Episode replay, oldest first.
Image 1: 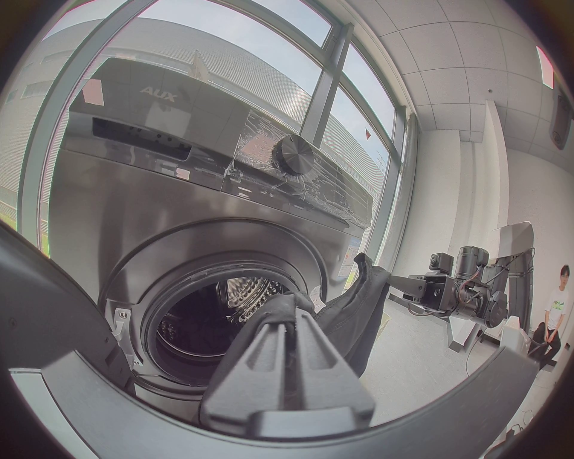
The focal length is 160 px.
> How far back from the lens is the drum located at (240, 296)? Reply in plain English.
Looking through the camera, the drum located at (240, 296) is about 57.6 cm away.
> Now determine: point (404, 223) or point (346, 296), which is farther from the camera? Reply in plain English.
For point (404, 223) versus point (346, 296), the deeper object is point (404, 223).
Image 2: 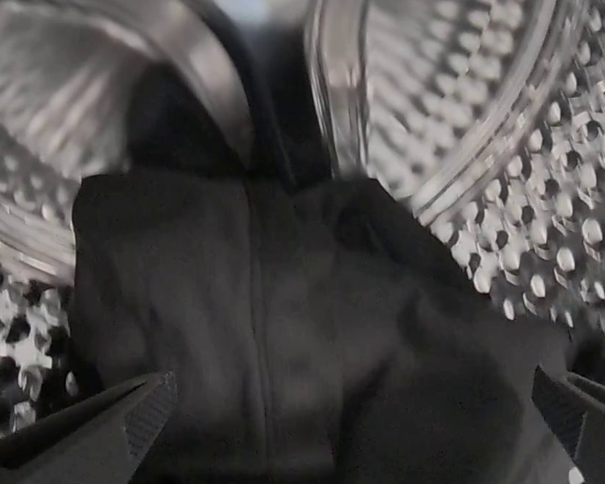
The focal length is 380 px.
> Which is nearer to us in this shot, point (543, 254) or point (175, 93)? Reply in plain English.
Between point (543, 254) and point (175, 93), the one closer to the camera is point (175, 93).
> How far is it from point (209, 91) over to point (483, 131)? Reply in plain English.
Going straight from point (209, 91) to point (483, 131) covers 21.7 cm.
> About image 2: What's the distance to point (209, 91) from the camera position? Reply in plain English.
Point (209, 91) is at a depth of 19.4 cm.
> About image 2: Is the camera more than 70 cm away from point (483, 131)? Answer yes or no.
No.
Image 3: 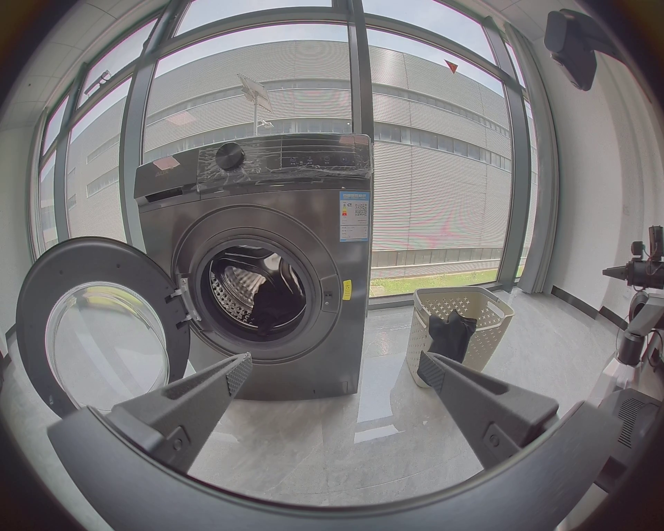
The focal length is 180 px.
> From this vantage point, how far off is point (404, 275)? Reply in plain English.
The distance from the camera to point (404, 275) is 120.3 cm.
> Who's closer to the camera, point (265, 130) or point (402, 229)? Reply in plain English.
Between point (265, 130) and point (402, 229), the one more in the foreground is point (265, 130).
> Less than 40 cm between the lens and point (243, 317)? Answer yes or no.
No.
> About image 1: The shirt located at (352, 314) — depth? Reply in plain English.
The distance from the camera to the shirt located at (352, 314) is 14.3 cm.
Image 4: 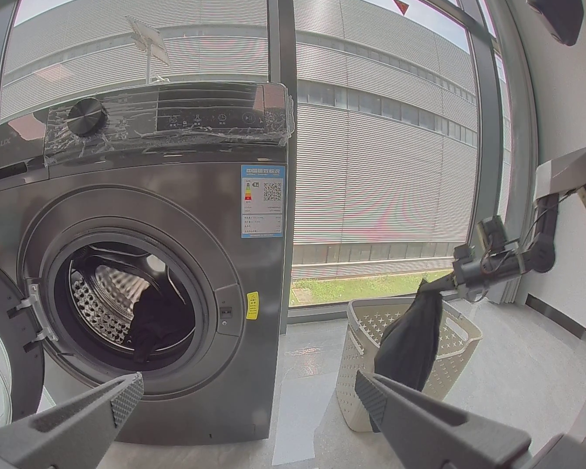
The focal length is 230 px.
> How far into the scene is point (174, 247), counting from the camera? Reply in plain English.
The depth at point (174, 247) is 32.2 cm.
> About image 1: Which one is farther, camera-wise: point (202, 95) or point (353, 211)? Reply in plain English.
Between point (202, 95) and point (353, 211), the more distant from the lens is point (353, 211).
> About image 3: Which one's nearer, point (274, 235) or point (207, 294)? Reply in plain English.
Between point (274, 235) and point (207, 294), the lens is nearest to point (274, 235).
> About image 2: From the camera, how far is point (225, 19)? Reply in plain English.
Point (225, 19) is at a depth of 16.8 cm.
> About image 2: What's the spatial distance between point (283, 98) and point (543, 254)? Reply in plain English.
Point (543, 254) lies at a distance from point (283, 98) of about 20.7 cm.
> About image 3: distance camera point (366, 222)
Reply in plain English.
Along the camera's viewing axis, point (366, 222) is 39.4 cm out.
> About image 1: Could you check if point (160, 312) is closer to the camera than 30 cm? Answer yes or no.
Yes.
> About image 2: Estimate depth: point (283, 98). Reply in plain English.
The camera is separated from point (283, 98) by 20.0 cm.
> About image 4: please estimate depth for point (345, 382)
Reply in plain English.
The distance between the lens and point (345, 382) is 62.3 cm.
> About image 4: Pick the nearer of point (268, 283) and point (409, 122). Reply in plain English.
Weighing point (268, 283) against point (409, 122) for camera distance, the nearer is point (268, 283).
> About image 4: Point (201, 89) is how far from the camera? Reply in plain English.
The range from the camera to point (201, 89) is 28.2 cm.
